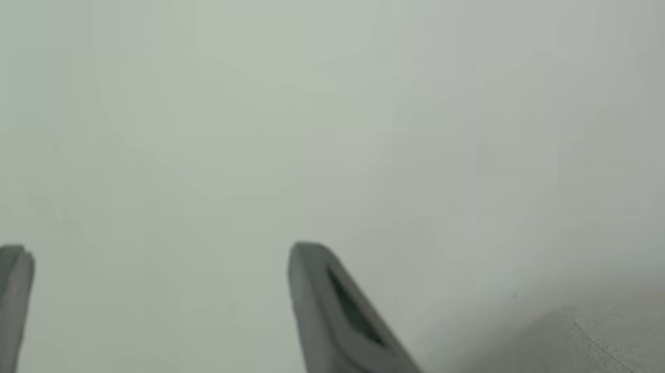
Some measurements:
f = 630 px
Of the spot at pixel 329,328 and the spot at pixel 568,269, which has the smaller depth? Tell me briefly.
The spot at pixel 329,328, I think.
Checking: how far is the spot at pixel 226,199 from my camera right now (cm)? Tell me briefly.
It's 60.3 cm away.
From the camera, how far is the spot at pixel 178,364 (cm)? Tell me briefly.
The spot at pixel 178,364 sits about 65.8 cm away.
